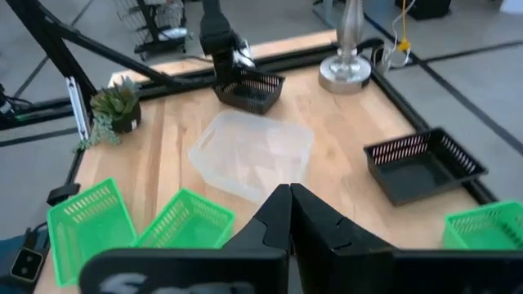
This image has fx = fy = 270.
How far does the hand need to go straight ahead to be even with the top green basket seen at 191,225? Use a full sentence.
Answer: The gripper's remaining advance to be level with the top green basket seen at 191,225 is 28.3 centimetres.
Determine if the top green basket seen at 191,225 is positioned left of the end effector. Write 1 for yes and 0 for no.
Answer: 1
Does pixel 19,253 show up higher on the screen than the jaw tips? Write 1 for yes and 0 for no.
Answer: 0.
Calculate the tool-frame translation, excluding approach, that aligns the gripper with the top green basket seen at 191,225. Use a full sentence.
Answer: The sideways and vertical offset from the gripper's axis to the top green basket seen at 191,225 is 13.2 centimetres to the left and 22.9 centimetres down.
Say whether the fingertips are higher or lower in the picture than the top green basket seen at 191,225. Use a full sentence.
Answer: In the picture, the fingertips appear higher than the top green basket seen at 191,225.
